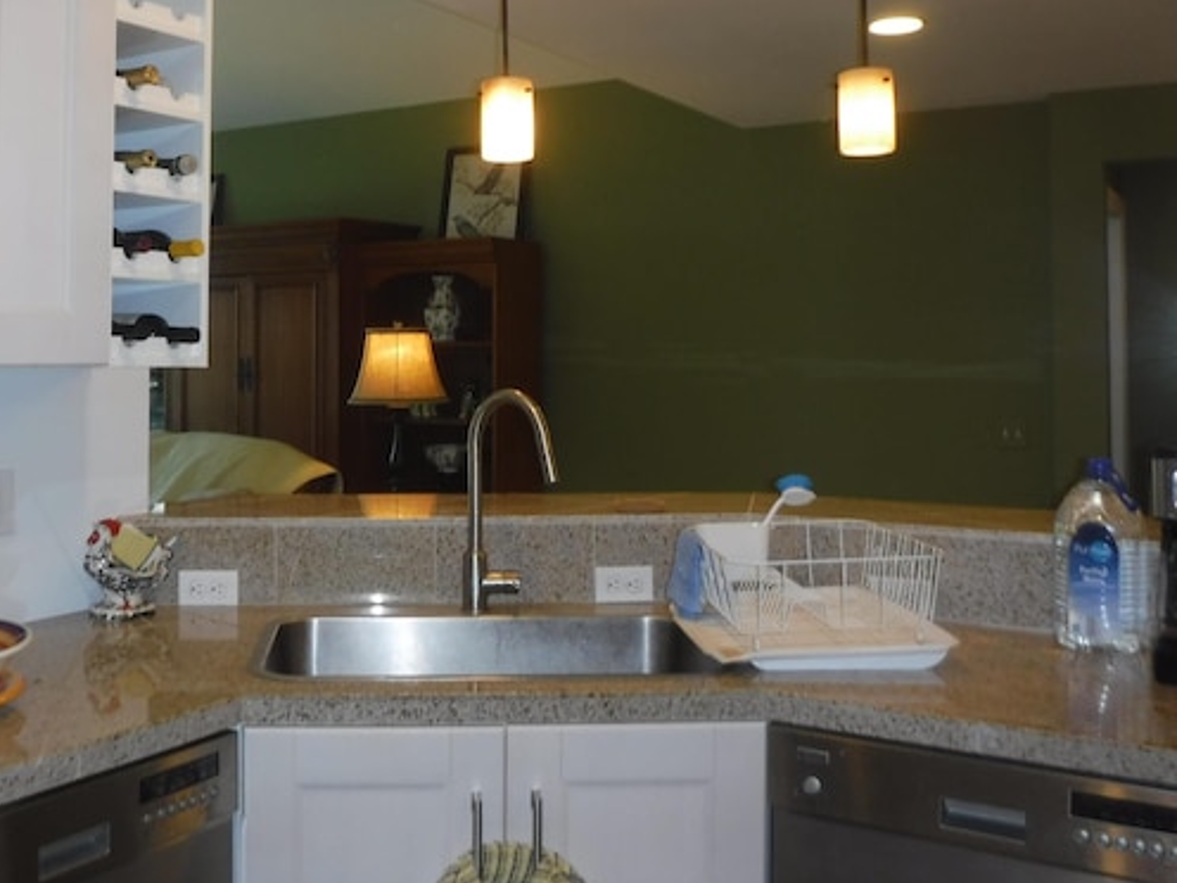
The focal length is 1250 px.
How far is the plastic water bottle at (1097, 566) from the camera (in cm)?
189.0
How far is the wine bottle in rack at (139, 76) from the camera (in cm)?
200.6
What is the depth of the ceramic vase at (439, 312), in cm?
565.2
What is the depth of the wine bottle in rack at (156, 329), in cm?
202.1
